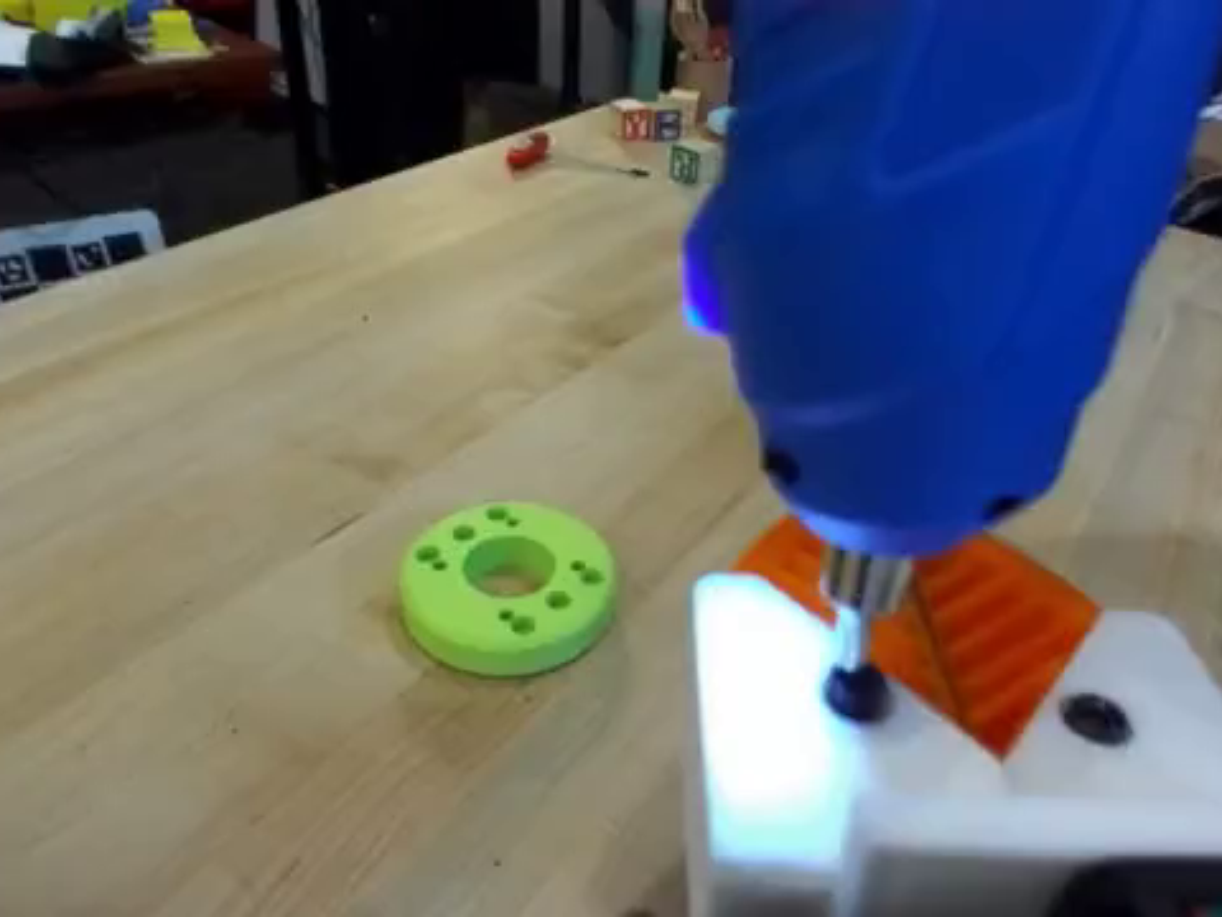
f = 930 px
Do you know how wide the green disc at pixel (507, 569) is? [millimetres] about 85 mm
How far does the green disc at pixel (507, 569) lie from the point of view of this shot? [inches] about 15.9 in
